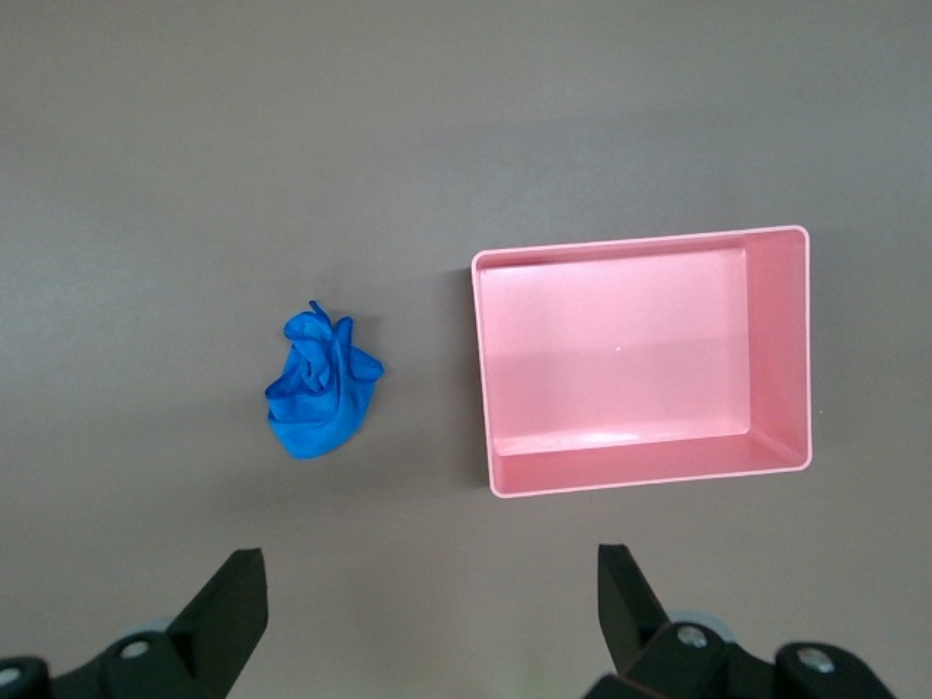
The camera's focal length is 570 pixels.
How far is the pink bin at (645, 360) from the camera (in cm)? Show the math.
Physical size ~ 33.5 cm
Opposite edges: (482, 375), (807, 347)
Size in pixels = sqrt((807 - 482)**2 + (375 - 347)**2) = 326 px
Distance from the camera = focal length * physical size / size in pixels = 570 * 33.5 / 326 = 58.6 cm
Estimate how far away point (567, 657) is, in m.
0.686
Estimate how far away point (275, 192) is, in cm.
61.2
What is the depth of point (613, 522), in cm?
66.3
